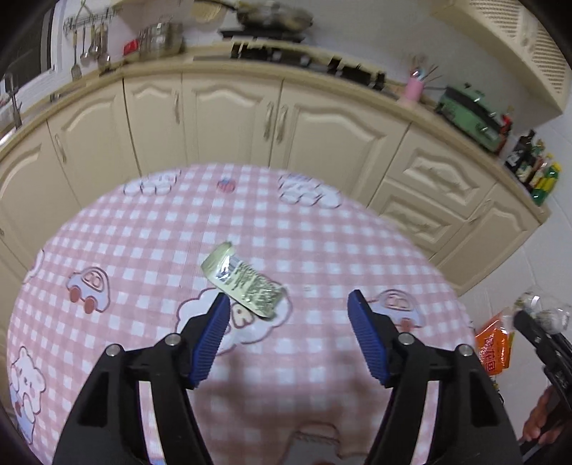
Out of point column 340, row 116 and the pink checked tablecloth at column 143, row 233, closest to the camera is the pink checked tablecloth at column 143, row 233.
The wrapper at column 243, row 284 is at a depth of 18 cm.
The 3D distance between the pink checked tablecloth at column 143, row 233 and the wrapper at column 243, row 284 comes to 12 cm.
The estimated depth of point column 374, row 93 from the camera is 50 cm.
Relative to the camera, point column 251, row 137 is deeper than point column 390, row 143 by 14 cm.
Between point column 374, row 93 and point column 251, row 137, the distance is 44 cm.
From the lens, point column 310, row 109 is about 59 cm away.
